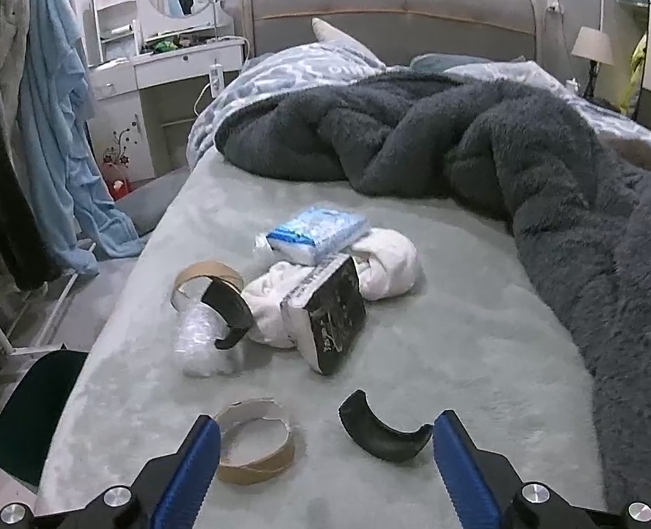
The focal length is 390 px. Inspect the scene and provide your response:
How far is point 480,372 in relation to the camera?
0.241 m

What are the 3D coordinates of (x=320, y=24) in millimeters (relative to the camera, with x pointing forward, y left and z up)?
(1373, 19, 992)

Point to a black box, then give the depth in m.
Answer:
(333,314), 0.249 m

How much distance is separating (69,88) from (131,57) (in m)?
0.765

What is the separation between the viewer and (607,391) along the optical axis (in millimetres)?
181

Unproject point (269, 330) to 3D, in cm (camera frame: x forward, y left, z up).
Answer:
(25.5, 3.8, -4.4)

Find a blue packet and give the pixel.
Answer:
(318, 228)

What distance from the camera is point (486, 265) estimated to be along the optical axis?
1.154ft

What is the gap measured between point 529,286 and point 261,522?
297mm

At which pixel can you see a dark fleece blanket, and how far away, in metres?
(610, 217), 0.294 metres

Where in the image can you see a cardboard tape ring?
[256,448]

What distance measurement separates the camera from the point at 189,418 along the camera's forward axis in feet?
0.712

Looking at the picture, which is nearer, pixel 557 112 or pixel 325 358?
pixel 325 358

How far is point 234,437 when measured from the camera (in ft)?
0.674

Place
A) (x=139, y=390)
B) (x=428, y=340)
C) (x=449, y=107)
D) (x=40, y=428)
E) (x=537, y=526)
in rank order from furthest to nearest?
(x=40, y=428), (x=449, y=107), (x=428, y=340), (x=139, y=390), (x=537, y=526)

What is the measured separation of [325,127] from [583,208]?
327 mm

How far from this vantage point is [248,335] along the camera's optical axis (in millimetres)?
265

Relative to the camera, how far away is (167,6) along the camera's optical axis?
4.977 ft

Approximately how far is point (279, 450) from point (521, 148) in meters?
0.334

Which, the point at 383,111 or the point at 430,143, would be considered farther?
the point at 383,111

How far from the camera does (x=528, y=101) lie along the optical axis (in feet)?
1.138

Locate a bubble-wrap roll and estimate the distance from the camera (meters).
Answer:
[199,344], 0.236 meters
